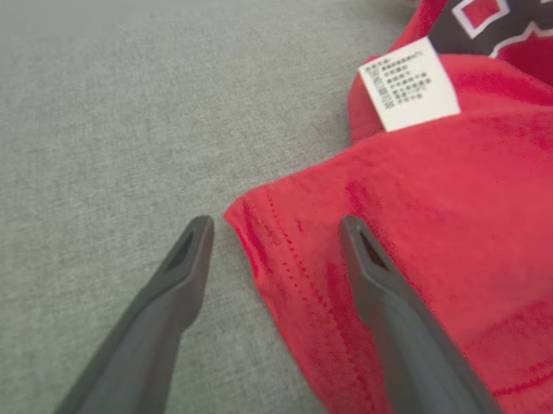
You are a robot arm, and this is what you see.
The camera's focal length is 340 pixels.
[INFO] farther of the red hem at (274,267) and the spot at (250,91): The spot at (250,91)
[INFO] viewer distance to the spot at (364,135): 0.129 m
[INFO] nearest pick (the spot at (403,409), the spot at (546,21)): The spot at (403,409)
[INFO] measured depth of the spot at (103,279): 0.111 m
